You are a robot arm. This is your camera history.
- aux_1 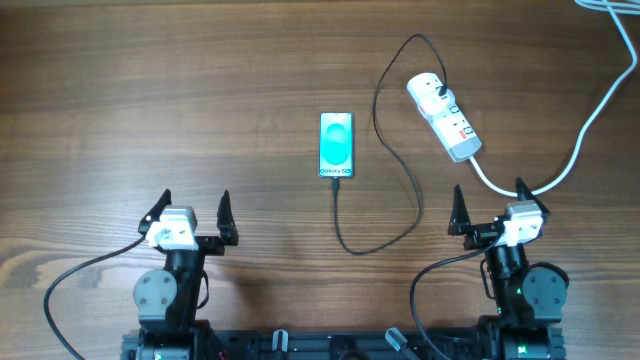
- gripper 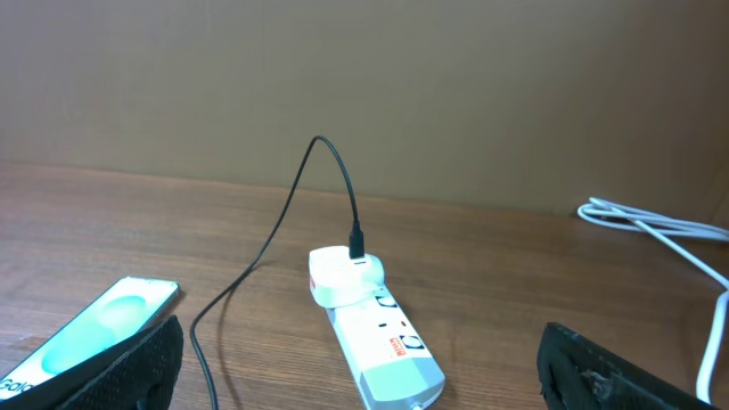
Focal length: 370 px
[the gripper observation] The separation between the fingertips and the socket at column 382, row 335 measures 235 mm.
